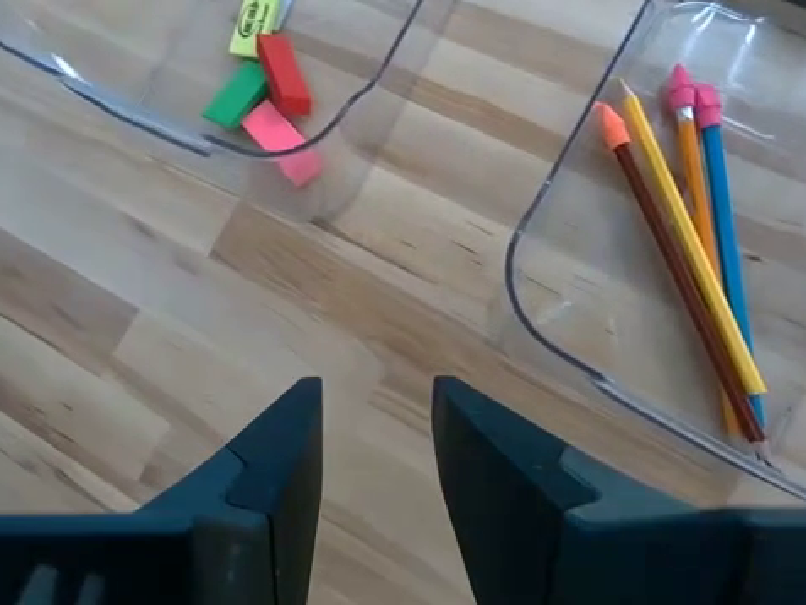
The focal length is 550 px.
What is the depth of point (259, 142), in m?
0.315
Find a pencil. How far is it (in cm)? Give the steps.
Position in the image: (683, 225)
Endpoints: (625, 95), (757, 393)
Span in the image = √((757 − 625)² + (393 − 95)²) = 326 px
Actual span ≈ 16.4 cm
Distance from the camera = focal length × actual span ÷ span in the image = 550 × 16.4 ÷ 326 = 27.7 cm
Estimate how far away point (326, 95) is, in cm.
32.7
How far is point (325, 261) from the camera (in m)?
0.307
